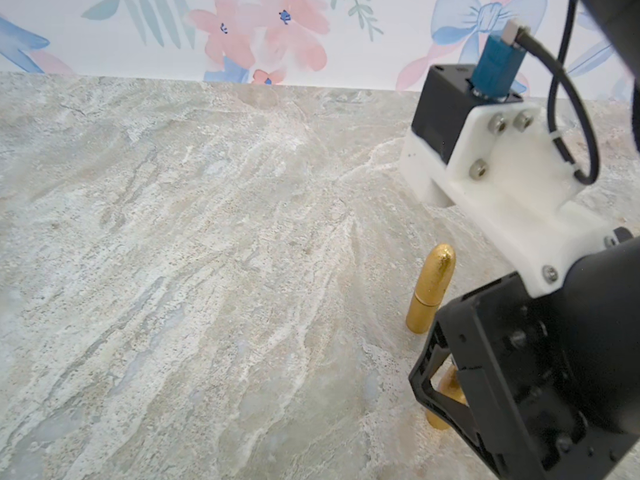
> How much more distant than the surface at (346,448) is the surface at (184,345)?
4.4 cm.
